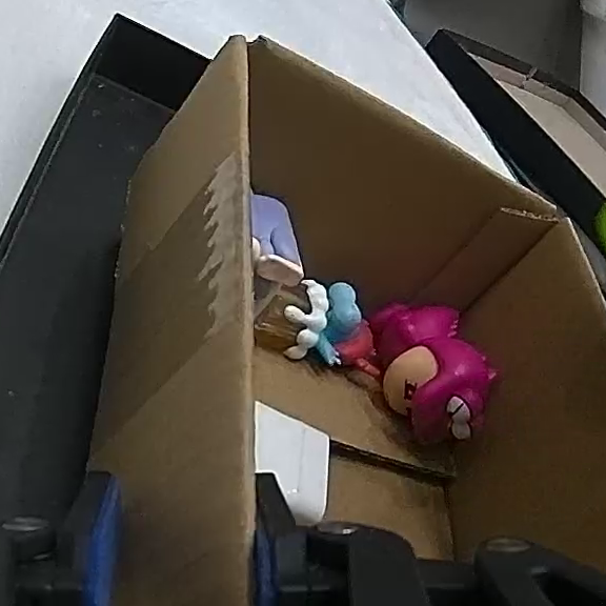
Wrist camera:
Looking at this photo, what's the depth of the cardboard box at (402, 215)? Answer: 28.8 cm
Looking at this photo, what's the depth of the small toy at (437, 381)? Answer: 27.6 cm
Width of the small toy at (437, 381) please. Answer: 3.8 cm
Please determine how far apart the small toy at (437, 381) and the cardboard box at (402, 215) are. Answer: 6.4 cm
